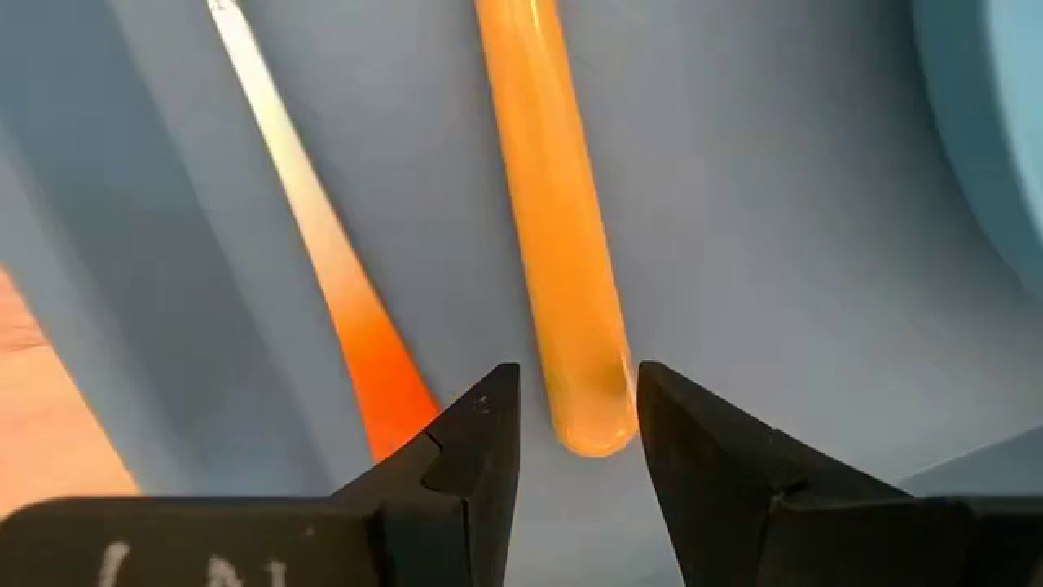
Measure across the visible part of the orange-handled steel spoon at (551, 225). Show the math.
Real size ≈ 1.7 cm
Opposite edges: (518, 232), (598, 217)
Apparent size = √((598 − 518)² + (232 − 217)²) = 81 px
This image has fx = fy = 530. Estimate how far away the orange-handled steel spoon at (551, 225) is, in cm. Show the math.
Distance = focal length × real size / apparent size = 530 × 1.7 / 81 = 11.1 cm
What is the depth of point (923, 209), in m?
0.139
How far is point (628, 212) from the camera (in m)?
0.121
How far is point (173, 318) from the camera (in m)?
0.103
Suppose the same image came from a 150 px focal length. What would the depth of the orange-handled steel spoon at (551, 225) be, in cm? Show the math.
Distance = focal length × real size / apparent size = 150 × 1.7 / 81 = 3.1 cm
